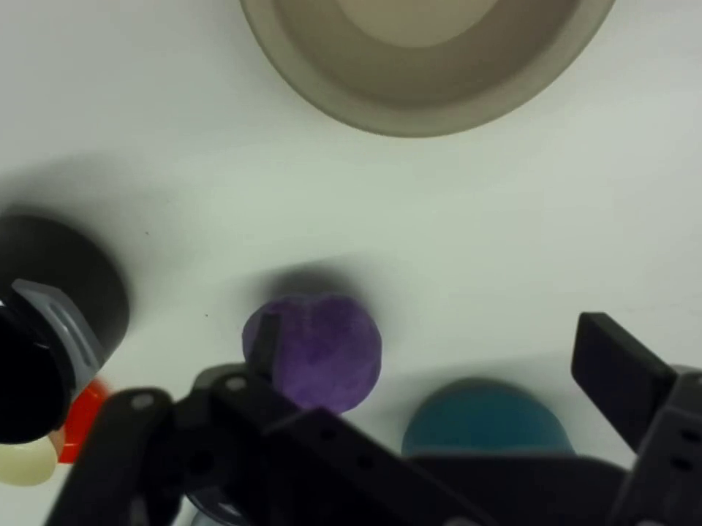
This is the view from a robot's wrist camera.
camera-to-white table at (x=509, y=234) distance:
30.6 centimetres
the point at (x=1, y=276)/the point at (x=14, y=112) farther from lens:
the point at (x=14, y=112)
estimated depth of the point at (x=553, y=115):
27.5 centimetres
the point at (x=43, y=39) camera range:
26.7 centimetres
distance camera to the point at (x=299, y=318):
28.7 centimetres
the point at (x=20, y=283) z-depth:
24.8 centimetres
